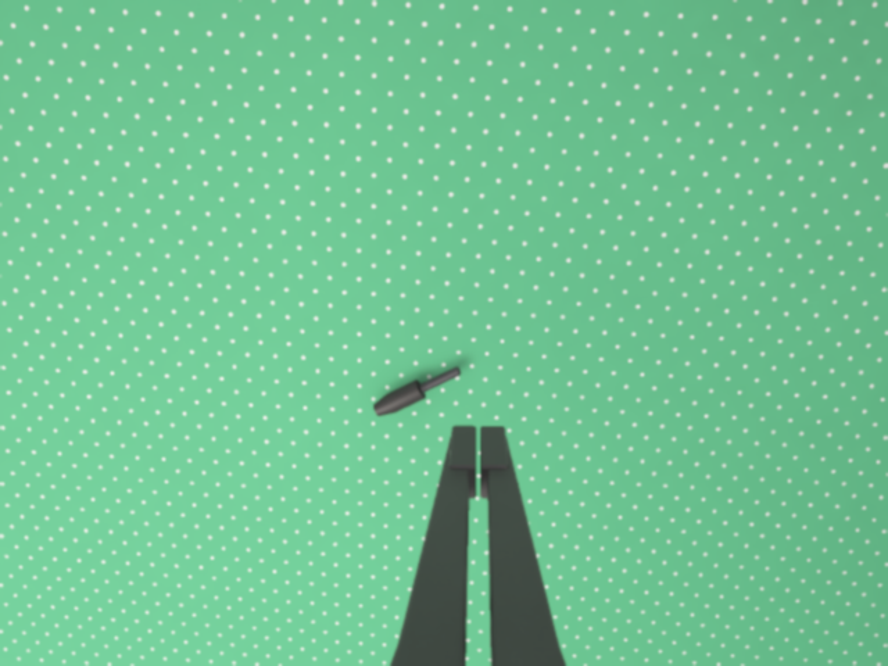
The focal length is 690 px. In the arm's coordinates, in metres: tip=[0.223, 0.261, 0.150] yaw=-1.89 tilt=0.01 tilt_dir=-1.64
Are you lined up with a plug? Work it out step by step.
Plug: at (411, 393)
Spot straight below the gripper: (475, 281)
Error right in the image ≈ -0.026 m
Error up in the image ≈ -0.045 m
Image right, in the arm's axes = (cos(yaw), sin(yaw)) = (cos(-1.89), sin(-1.89)) = (-0.314, -0.949)
Image up, in the arm's axes = (-sin(yaw), cos(yaw)) = (0.949, -0.314)
Move = error right · image right + error up · image up = -0.026 · (-0.314, -0.949) + (-0.045) · (0.949, -0.314) = (-0.035, 0.039) m
New position = tip + move = (0.223, 0.261) + (-0.035, 0.039) = (0.188, 0.300) m
Length of the move = √((-0.035)² + 0.039²) = 0.052 m
Lined up (within 0.02 m)? 0.052 ≥ 0.02, so no
